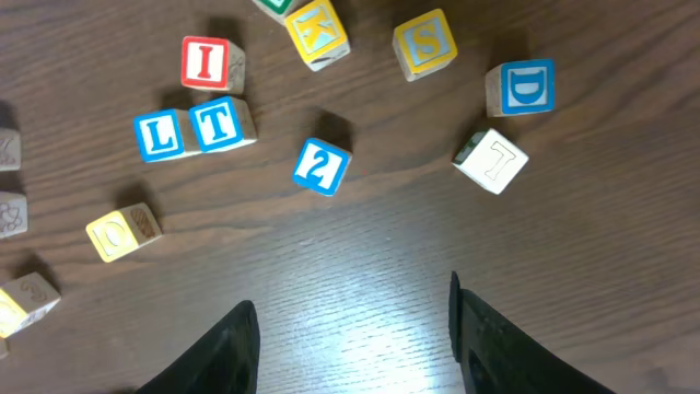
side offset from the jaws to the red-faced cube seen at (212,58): Left by 9 centimeters.
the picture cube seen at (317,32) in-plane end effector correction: Left by 2 centimeters, then up by 7 centimeters.
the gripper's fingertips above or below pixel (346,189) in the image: Below.
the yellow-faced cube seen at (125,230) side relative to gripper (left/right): Left.
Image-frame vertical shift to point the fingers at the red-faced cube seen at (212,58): Up.
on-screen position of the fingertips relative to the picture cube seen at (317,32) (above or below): Below.
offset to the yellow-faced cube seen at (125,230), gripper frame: Left by 16 centimeters, then down by 5 centimeters, then forward by 14 centimeters.
